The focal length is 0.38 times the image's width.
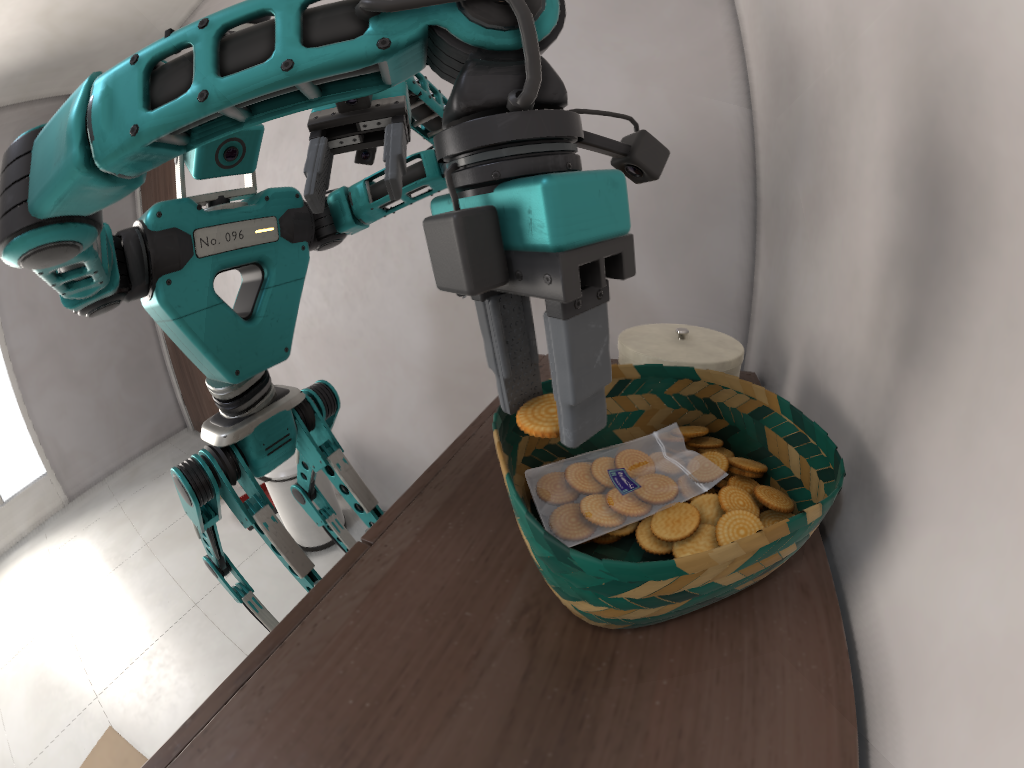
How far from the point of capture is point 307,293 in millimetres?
1201

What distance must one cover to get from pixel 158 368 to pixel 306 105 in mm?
3045

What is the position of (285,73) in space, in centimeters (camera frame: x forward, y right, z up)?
(10.3, -9.0, 12.3)

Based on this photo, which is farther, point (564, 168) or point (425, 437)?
point (425, 437)

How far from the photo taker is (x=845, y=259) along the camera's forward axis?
287 millimetres

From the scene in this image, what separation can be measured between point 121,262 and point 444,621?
0.565 meters

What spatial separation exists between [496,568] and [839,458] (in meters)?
0.296

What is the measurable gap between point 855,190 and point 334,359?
1.397 metres

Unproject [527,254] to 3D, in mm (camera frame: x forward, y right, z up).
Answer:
(152, 6, 52)

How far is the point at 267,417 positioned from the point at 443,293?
0.565 meters

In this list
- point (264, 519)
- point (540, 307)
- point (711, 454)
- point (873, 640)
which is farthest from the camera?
point (540, 307)

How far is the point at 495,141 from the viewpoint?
0.436 ft

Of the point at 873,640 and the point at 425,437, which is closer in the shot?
the point at 873,640

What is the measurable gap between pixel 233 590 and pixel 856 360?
3.869ft

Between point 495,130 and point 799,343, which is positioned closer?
point 495,130

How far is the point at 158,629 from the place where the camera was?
0.796 m

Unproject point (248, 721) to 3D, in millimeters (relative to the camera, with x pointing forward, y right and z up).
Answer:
(155, -182, -233)

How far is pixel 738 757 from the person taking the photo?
12.9 cm

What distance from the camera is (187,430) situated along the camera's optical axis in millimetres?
2212

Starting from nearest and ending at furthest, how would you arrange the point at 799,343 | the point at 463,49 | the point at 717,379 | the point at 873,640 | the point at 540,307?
1. the point at 463,49
2. the point at 873,640
3. the point at 717,379
4. the point at 799,343
5. the point at 540,307

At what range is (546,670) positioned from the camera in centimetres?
21.6

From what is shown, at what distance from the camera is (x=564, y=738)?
0.549ft

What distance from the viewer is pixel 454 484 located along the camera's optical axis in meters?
0.420
